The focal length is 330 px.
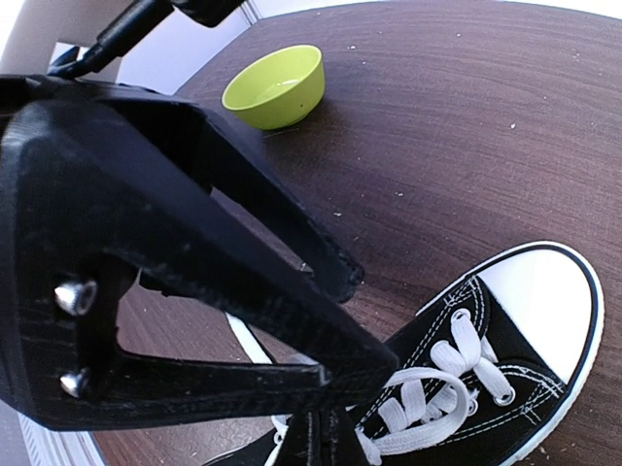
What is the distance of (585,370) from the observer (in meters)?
0.102

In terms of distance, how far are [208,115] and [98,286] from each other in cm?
7.2

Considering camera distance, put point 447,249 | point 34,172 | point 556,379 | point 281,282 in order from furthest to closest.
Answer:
point 447,249 → point 556,379 → point 281,282 → point 34,172

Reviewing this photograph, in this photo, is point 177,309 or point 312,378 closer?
point 312,378

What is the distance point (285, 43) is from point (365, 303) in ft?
1.526

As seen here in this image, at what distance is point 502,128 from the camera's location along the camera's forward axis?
0.737 feet

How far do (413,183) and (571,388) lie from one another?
6.72 inches

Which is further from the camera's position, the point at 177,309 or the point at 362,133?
the point at 362,133

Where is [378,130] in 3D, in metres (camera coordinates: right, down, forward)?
(0.054, -0.088, 0.276)

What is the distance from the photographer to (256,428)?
0.576 ft

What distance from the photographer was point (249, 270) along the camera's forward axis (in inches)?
1.87

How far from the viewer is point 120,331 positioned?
268mm

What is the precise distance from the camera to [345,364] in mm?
61

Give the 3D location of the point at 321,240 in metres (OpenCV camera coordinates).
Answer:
(0.002, 0.003, 0.105)

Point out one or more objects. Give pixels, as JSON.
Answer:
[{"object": "green bowl", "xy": [274, 85]}]

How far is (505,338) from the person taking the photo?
0.395ft

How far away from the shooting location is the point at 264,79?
351mm

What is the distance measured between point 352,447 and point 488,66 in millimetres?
340
